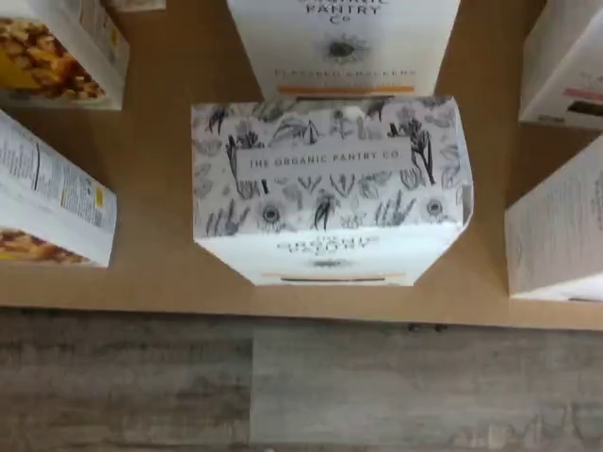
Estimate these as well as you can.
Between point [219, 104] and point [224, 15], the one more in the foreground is point [219, 104].
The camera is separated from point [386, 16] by 30.2 centimeters.
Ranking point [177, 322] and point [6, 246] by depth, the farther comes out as point [177, 322].
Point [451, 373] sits 47.5 centimeters from the camera.
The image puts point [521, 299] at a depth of 41.3 centimeters.
